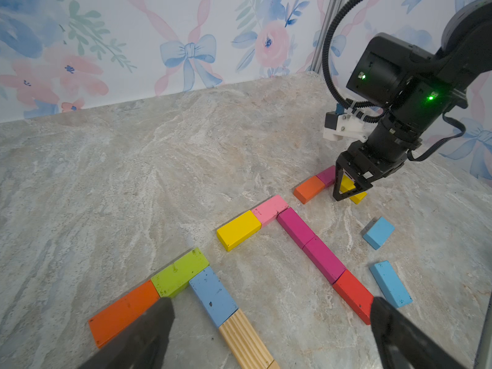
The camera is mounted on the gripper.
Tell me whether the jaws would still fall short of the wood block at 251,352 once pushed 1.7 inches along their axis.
Yes.
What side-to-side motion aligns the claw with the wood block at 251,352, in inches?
Estimate: 0.9 inches to the left.
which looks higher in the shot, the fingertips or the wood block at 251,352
In the shot, the fingertips appear higher than the wood block at 251,352.
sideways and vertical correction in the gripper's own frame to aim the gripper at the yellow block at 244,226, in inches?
You'd move 1.6 inches to the left and 3.9 inches down.
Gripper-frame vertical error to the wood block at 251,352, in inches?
The gripper's vertical error to the wood block at 251,352, expressed in its own frame, is 6.0 inches down.
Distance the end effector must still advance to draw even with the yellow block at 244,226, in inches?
7.3 inches more.
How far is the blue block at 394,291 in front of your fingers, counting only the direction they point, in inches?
About 5.3 inches.
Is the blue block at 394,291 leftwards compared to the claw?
No.
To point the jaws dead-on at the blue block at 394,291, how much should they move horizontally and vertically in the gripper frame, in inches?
In the gripper's frame, pointing the fingers straight at the blue block at 394,291 calls for a shift of 6.8 inches to the right and 6.5 inches down.
